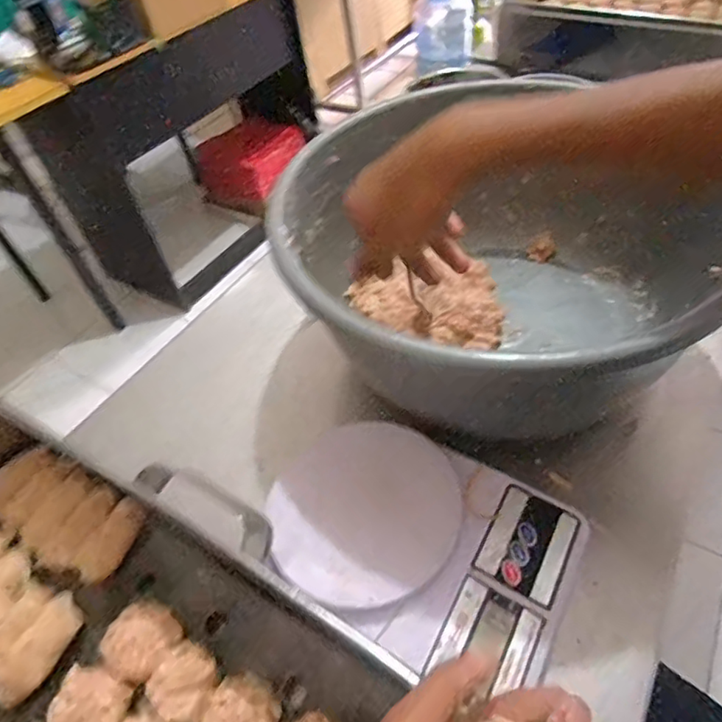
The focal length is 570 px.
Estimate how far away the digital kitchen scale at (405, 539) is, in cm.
39.7
